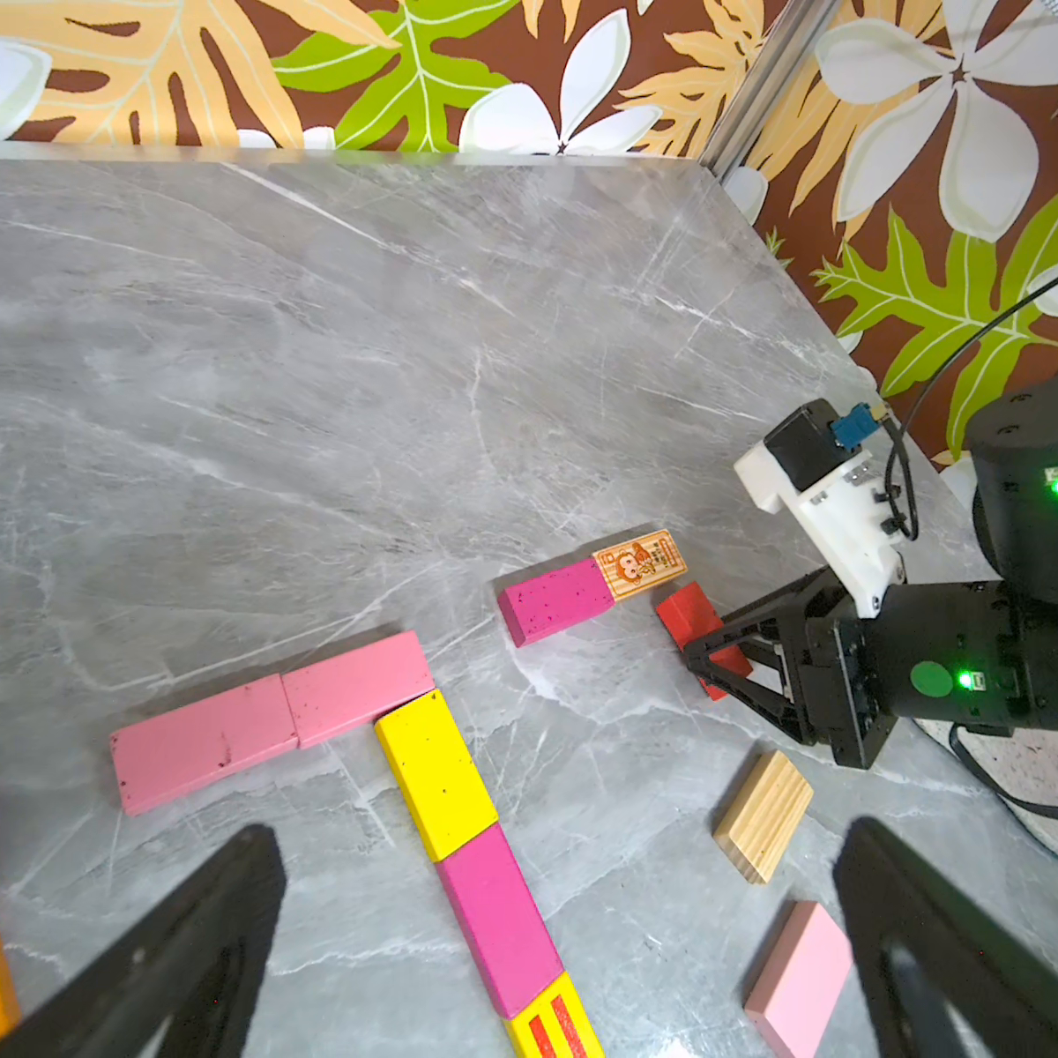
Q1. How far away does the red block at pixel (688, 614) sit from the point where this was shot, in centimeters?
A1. Its depth is about 35.0 cm.

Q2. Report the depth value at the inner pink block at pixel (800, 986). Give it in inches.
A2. 11.0 in from the camera.

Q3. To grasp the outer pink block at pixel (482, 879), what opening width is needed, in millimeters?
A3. roughly 30 mm

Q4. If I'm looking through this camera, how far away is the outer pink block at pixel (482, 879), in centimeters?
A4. Approximately 24.7 cm.

